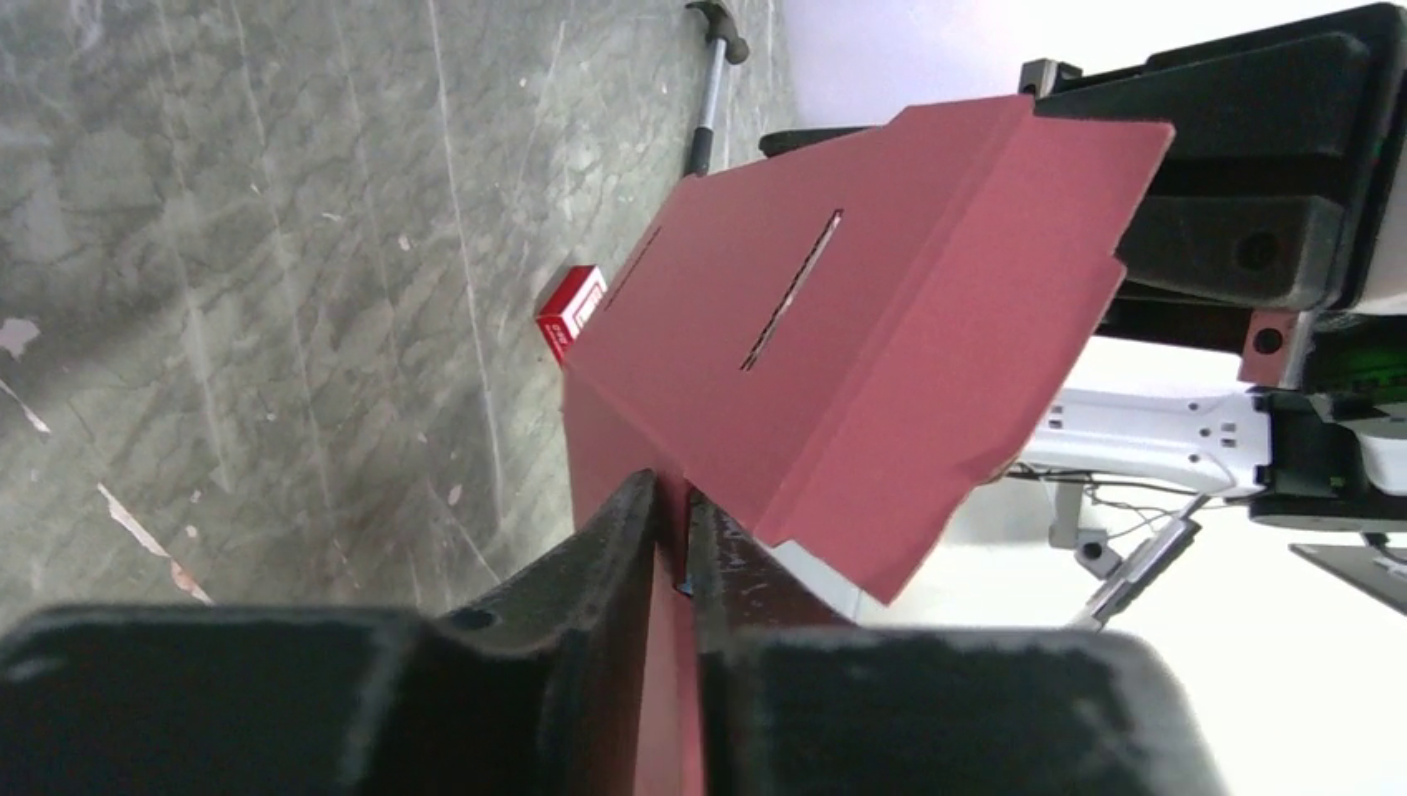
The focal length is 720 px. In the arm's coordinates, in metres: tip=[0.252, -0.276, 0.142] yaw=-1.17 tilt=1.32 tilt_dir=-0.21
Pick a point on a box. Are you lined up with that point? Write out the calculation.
Box: pixel (578, 291)
Spot straight below the gripper: (672, 486)
Offset right in the picture ~ 0.134 m (measured parallel to the ground, though from here the point appears left of the landing spot)
Offset up in the picture ~ 0.071 m
Picture right, in the arm's axes = (cos(yaw), sin(yaw)) = (cos(-1.17), sin(-1.17)) = (0.390, -0.921)
Picture up, in the arm's axes = (-sin(yaw), cos(yaw)) = (0.921, 0.390)
Move = offset right * picture right + offset up * picture up = 0.134 * (0.390, -0.921) + 0.071 * (0.921, 0.390) = (0.118, -0.096) m
Goal = tip + move = (0.252, -0.276) + (0.118, -0.096) = (0.370, -0.372) m
Length of the move = sqrt(0.118**2 + (-0.096)**2) = 0.152 m
Lined up (within 0.02 m)? 0.152 >= 0.02, so no
